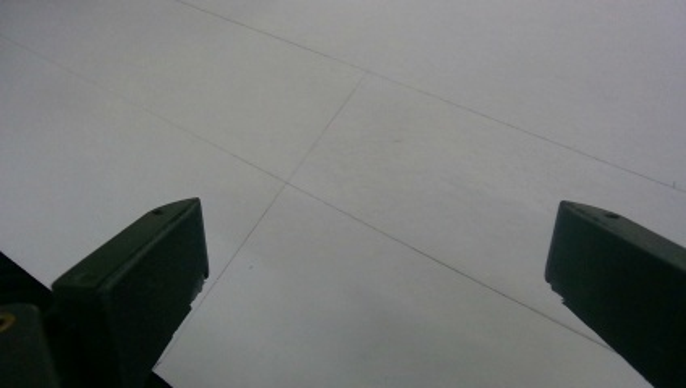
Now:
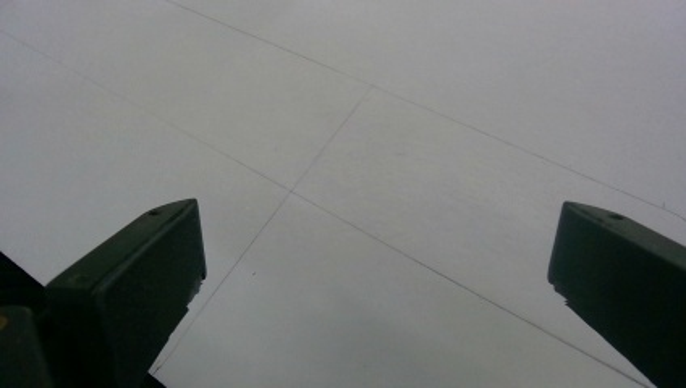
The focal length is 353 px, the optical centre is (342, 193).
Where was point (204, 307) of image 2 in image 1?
[203, 301]
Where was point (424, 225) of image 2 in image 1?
[423, 213]
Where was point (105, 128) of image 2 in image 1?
[100, 125]
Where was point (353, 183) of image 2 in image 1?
[350, 172]
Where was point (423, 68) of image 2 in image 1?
[419, 51]
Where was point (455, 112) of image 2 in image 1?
[454, 95]
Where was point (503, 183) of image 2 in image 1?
[505, 167]
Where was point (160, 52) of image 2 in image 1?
[153, 46]
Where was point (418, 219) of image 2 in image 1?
[416, 206]
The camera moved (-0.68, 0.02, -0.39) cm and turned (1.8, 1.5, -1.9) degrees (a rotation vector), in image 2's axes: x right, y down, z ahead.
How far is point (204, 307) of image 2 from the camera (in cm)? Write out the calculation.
Same point in image 1: (203, 301)
Lens distortion: small
With the camera's turn undone = (203, 301) rotated by (-1.8, -1.5, 1.9) degrees = (187, 310)
Disparity in x = 187 − 204 = -17 px
Pixels from centre = 187 − 342 = -155 px
Depth = (focal length × move right − pixels from centre × move ahead) / disparity = (353 × (-0.68) − (-155) × (-0.39)) / (-17) = (-240.04 − 60.45) / (-17) = -300.49 / (-17) = 17.7 cm
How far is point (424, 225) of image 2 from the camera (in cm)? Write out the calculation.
Same point in image 1: (423, 213)
Lens distortion: small
With the camera's turn undone = (423, 213) rotated by (-1.8, -1.5, 1.9) degrees = (413, 227)
Disparity in x = 413 − 424 = -11 px
Pixels from centre = 413 − 342 = 71 px
Depth = (focal length × move right − pixels from centre × move ahead) / disparity = (353 × (-0.68) − 71 × (-0.39)) / (-11) = (-240.04 − (-27.69)) / (-11) = -212.35 / (-11) = 19.3 cm
